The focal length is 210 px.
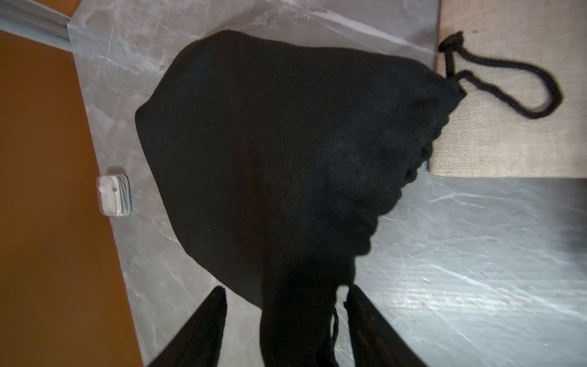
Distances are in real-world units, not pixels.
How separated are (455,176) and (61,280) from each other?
524 millimetres

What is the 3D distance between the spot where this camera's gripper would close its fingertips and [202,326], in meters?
0.04

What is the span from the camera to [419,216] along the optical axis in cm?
14.2

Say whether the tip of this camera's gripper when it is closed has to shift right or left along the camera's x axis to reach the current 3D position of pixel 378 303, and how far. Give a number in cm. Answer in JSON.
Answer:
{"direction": "right", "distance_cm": 7.0}

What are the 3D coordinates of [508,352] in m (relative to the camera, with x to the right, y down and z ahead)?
(0.137, 0.099, 0.127)

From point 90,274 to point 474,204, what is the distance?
0.52m

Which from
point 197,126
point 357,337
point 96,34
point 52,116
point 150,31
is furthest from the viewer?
point 52,116

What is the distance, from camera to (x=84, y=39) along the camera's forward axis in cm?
32.6

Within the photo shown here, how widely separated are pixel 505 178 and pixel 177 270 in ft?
1.09

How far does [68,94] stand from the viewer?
379 mm

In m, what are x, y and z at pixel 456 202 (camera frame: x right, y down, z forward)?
(0.109, 0.013, 0.132)

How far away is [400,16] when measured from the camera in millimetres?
136

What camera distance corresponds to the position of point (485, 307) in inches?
5.12

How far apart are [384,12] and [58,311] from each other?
54.0 centimetres

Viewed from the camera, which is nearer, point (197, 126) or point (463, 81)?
point (463, 81)

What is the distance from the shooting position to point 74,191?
1.177 ft

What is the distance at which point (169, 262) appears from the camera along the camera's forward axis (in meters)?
0.28

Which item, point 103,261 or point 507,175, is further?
point 103,261

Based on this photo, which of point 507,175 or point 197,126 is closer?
point 507,175

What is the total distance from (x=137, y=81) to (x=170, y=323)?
31.5cm

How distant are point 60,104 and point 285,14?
44.8 centimetres

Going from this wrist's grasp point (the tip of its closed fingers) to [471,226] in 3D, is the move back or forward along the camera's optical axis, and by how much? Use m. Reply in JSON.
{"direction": "forward", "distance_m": 0.034}

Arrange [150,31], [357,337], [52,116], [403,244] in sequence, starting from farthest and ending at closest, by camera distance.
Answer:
1. [52,116]
2. [150,31]
3. [403,244]
4. [357,337]

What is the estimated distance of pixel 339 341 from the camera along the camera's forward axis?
178 millimetres

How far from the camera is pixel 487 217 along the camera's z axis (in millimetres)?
125

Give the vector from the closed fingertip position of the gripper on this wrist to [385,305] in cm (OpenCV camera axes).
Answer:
(7.5, 3.9, 6.2)

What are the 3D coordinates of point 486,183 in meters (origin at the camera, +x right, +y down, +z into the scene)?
(0.121, 0.002, 0.124)
